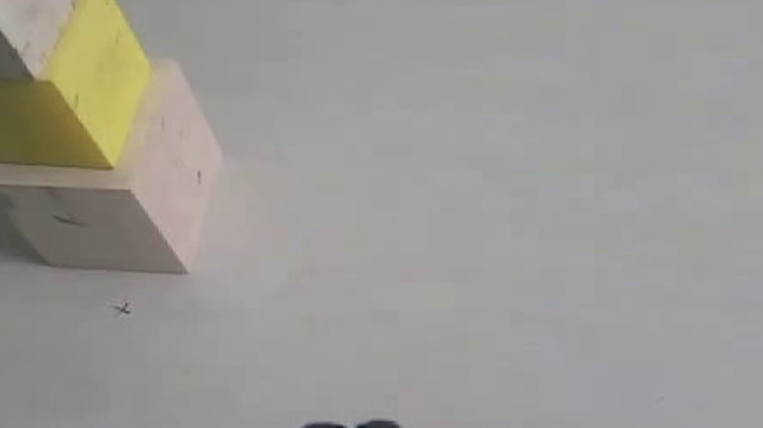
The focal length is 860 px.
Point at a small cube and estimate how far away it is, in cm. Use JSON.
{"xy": [131, 216], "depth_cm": 40.3}
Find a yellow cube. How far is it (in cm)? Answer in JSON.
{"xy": [70, 117], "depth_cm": 35.6}
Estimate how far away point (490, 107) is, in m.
0.464
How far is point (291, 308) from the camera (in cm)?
42.6
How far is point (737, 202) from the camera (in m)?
0.406
